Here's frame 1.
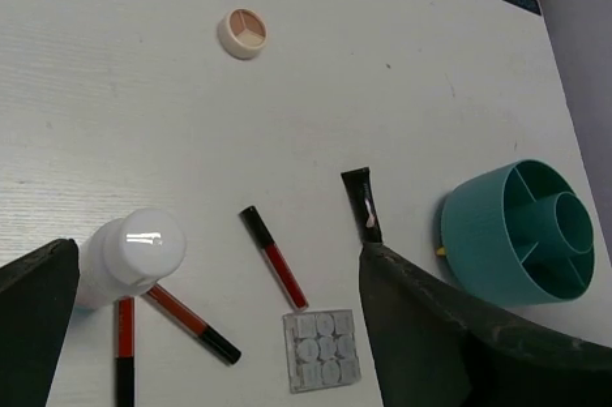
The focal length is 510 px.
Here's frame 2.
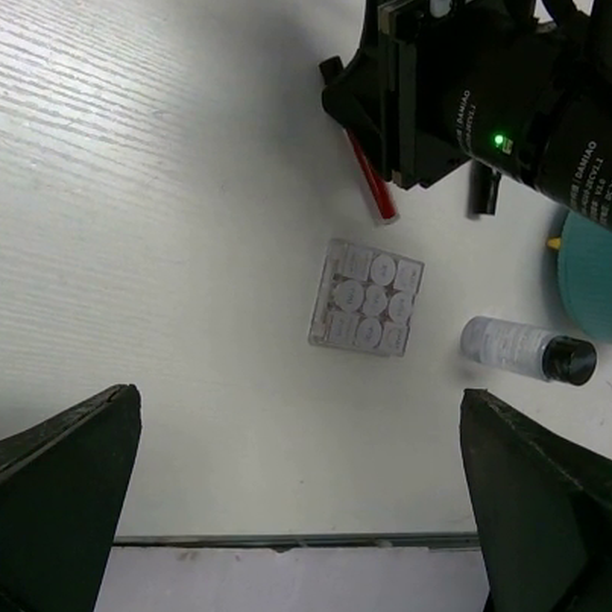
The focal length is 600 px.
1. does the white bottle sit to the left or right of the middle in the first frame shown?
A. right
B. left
B.
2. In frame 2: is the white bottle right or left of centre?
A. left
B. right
B.
